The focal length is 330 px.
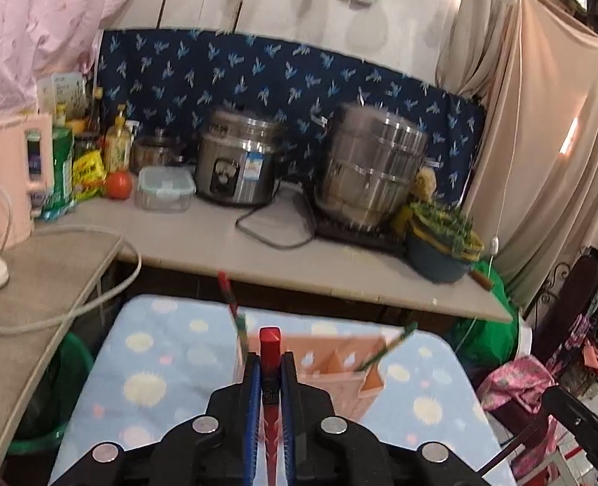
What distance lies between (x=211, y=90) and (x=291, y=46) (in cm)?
30.9

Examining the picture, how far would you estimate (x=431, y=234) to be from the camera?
81.5 centimetres

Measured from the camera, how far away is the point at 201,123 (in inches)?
42.13

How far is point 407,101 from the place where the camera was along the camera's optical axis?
1085 mm

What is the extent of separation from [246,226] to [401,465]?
0.791 metres

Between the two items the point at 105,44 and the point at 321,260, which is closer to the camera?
the point at 321,260

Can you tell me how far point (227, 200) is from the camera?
883 millimetres

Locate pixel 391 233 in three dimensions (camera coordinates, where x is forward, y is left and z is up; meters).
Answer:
(0.945, -0.275, 0.031)

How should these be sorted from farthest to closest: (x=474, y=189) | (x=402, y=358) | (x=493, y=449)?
(x=474, y=189)
(x=402, y=358)
(x=493, y=449)

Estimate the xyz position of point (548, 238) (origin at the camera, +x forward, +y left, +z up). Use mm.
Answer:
(1123, -1096, 53)

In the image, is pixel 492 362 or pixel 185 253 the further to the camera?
pixel 492 362

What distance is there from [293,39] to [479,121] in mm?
770

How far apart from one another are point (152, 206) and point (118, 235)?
0.622 feet

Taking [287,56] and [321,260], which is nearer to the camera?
[321,260]

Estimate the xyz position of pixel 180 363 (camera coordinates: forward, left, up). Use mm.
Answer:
(447, 179, -182)

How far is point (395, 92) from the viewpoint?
106.2 centimetres

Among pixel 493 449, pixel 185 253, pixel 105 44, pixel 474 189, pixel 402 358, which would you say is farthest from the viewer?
pixel 474 189

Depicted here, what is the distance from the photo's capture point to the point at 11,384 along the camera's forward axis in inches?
9.64

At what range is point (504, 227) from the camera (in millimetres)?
1186

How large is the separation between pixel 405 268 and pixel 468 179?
1.769 feet

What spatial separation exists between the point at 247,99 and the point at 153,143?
347mm

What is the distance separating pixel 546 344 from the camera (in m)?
1.100

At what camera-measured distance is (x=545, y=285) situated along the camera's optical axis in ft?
3.857
